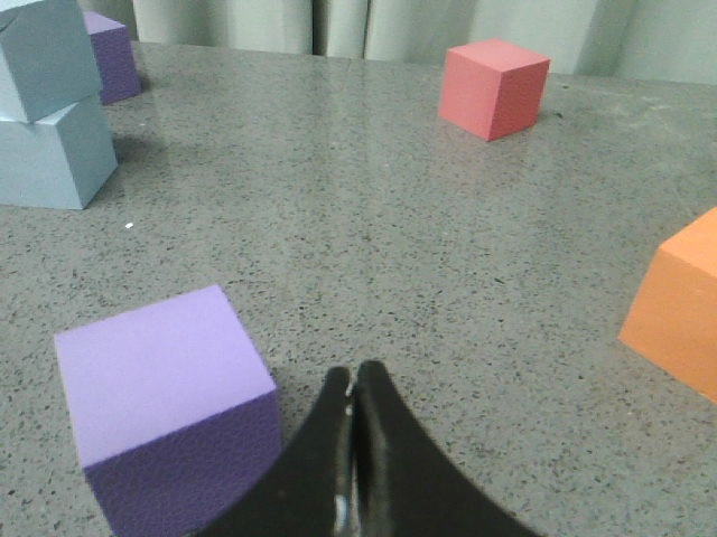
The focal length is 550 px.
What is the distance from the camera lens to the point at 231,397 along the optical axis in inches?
7.10

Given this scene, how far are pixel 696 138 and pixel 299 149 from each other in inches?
13.62

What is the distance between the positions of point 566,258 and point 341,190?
0.157 metres

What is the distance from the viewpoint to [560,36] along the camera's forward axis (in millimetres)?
579

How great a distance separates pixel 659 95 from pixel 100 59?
1.733ft

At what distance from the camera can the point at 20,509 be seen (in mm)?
208

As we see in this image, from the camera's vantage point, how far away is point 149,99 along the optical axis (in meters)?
0.501

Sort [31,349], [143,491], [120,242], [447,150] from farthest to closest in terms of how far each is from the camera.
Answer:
[447,150] → [120,242] → [31,349] → [143,491]

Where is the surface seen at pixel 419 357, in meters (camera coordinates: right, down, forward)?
(0.032, 0.051, 0.276)

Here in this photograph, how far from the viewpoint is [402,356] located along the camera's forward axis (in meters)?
0.276

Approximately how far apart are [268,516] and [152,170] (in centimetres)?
37.8

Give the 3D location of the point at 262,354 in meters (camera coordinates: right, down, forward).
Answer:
(-0.046, 0.049, 0.273)

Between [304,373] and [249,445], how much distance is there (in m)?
0.074

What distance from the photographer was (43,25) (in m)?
0.312

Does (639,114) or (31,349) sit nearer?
(31,349)

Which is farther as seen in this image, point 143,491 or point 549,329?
point 549,329

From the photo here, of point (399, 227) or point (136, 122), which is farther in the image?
point (136, 122)

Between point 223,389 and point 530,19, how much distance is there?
541 mm

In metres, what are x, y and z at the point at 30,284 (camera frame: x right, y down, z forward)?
(-0.178, 0.016, 0.305)

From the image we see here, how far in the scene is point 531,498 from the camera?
0.221 metres

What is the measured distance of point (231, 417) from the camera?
0.180 meters

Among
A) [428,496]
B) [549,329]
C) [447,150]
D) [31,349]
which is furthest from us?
[447,150]

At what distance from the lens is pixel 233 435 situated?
0.608 feet
